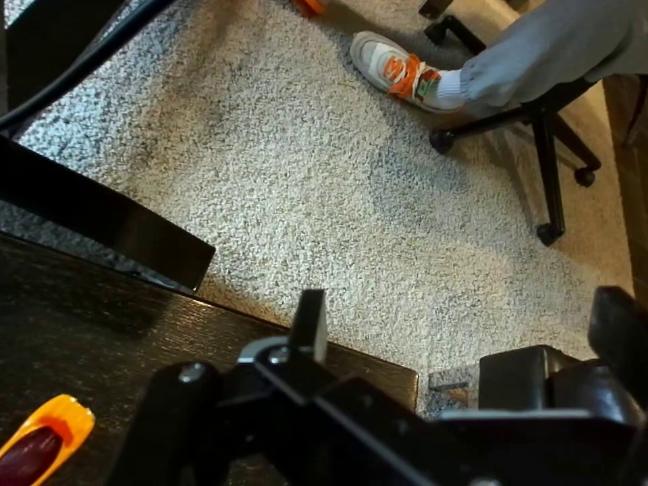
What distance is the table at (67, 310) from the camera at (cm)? 32.6 centimeters
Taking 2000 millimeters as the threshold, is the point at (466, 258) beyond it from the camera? no
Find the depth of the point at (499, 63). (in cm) 87.2 centimeters
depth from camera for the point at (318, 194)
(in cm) 98.7 centimeters
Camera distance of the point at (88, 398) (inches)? 12.4 inches
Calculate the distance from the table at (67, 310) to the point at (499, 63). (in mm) 812 millimeters
